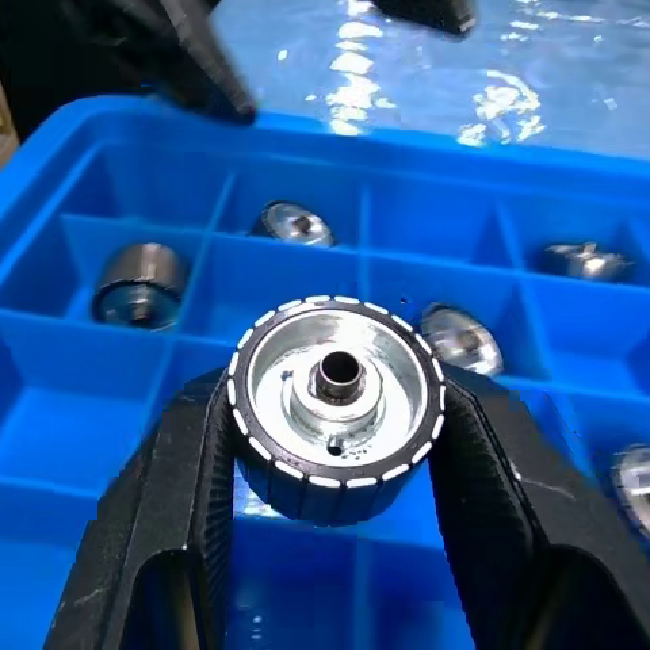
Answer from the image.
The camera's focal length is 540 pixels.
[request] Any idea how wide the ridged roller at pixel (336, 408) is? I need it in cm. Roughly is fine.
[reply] 3 centimeters
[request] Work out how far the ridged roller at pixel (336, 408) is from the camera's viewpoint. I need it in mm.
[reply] 80 millimeters
